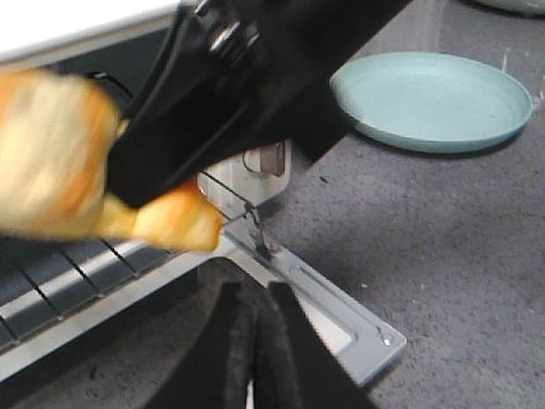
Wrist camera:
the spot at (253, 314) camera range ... 10.8 cm
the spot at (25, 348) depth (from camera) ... 35.3 cm
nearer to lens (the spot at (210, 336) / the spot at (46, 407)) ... The spot at (210, 336)
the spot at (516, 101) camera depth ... 63.7 cm
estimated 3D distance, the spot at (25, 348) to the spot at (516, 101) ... 50.9 cm
